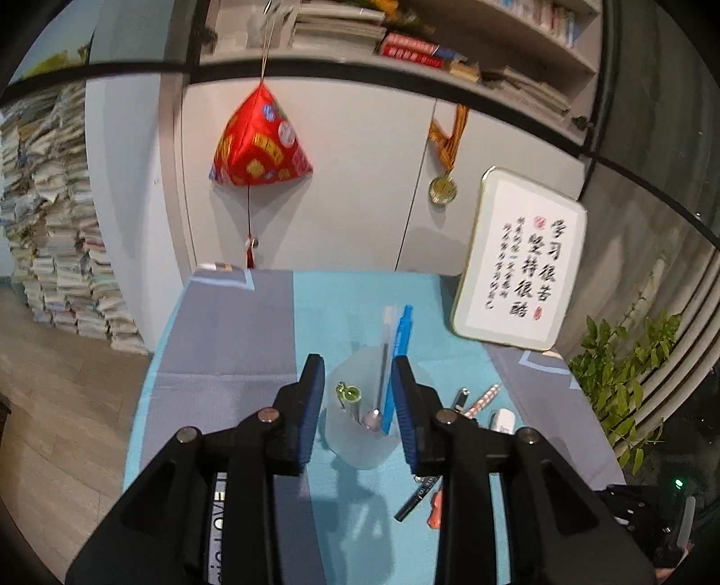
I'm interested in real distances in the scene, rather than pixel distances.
Q: How far is the spot at pixel (458, 120) away from the spot at pixel (200, 119)?
A: 53.5 centimeters
Q: Give the depth of the spot at pixel (204, 332) relative to the camera.
A: 30.4 centimeters
Q: The spot at pixel (467, 273) to the spot at pixel (204, 332), how far?
A: 34.9 centimeters
